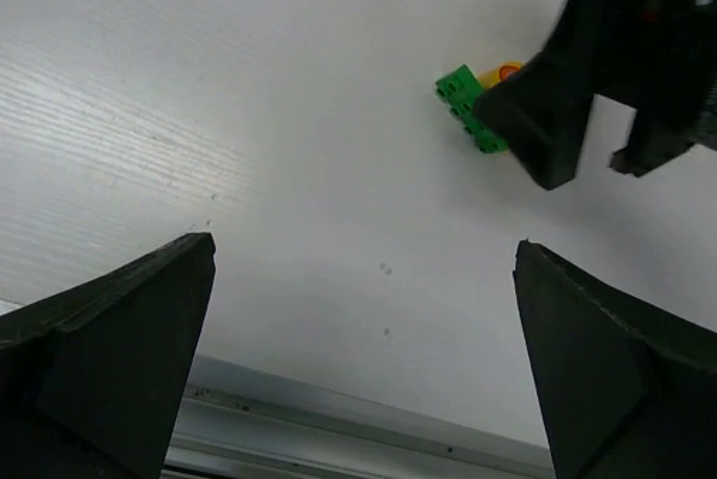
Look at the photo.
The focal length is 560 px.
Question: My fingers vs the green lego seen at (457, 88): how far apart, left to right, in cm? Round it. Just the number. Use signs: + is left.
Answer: -5

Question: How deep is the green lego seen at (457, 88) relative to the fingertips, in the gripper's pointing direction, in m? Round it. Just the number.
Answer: 0.20

